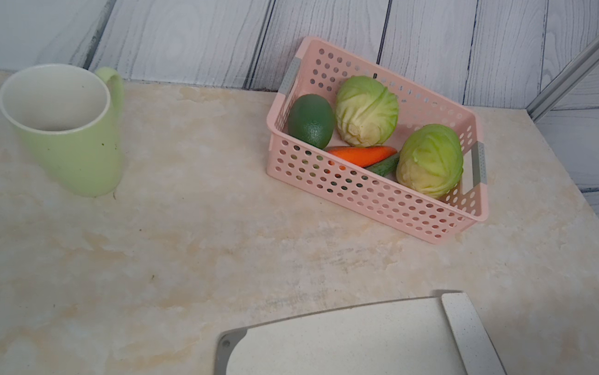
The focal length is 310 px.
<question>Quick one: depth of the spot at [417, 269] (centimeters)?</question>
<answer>40.4 cm</answer>
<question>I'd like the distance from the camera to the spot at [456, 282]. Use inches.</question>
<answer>16.1 in</answer>
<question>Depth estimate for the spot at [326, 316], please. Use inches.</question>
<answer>13.1 in</answer>
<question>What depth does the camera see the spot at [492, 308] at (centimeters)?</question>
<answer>40.3 cm</answer>
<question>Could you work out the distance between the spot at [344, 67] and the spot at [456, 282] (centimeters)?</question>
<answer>32.8 cm</answer>
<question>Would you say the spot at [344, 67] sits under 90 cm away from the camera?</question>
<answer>yes</answer>
